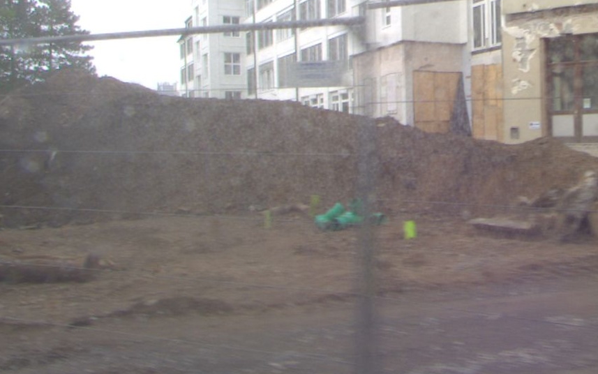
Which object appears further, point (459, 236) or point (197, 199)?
point (197, 199)

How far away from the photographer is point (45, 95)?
97.5 ft

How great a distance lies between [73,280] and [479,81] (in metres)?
29.4

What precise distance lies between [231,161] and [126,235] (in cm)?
375

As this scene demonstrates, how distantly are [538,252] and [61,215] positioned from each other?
373 inches

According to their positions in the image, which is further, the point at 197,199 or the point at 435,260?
the point at 197,199

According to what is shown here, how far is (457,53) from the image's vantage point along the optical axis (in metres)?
35.7

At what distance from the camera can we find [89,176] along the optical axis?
1528 centimetres

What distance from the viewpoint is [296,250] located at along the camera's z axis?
30.2 ft

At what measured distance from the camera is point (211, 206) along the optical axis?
13.4m

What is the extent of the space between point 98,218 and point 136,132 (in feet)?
10.1

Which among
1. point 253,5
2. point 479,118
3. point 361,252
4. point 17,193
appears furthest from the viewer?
point 253,5

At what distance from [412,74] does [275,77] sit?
34.0 meters

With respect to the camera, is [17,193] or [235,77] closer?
[17,193]

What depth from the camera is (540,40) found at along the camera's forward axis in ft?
73.2

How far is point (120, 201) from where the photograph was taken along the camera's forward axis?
46.2 ft

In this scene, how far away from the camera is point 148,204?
45.1 ft

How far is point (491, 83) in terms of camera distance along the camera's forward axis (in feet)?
109

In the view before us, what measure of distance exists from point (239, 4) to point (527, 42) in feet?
191

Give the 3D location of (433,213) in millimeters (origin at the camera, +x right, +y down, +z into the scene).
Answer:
(2511, 500, 12633)

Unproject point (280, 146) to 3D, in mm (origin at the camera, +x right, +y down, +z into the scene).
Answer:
(-340, -843, 15069)

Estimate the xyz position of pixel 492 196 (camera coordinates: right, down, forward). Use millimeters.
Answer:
(3552, 189, 12272)

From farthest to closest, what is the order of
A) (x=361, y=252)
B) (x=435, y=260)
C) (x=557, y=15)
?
1. (x=557, y=15)
2. (x=361, y=252)
3. (x=435, y=260)
